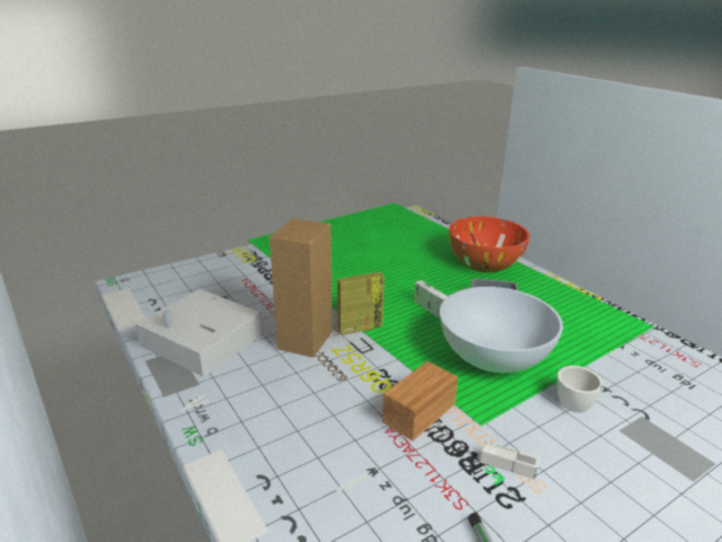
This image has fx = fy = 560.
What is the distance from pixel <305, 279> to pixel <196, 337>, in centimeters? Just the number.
16
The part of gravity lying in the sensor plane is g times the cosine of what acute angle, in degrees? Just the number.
28
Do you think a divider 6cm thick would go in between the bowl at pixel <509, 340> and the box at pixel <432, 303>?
No.
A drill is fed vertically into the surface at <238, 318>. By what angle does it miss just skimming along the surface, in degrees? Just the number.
89
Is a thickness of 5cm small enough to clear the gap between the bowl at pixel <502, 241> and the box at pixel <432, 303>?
Yes.
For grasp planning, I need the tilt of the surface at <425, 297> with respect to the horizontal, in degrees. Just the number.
89
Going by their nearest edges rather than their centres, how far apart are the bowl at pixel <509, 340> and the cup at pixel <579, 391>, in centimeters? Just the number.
2
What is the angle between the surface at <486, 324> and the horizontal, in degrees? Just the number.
45
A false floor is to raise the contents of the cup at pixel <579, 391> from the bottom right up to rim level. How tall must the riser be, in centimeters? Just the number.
3
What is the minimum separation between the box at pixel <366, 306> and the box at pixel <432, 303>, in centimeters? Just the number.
8
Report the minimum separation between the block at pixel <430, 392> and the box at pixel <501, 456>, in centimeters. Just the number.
6
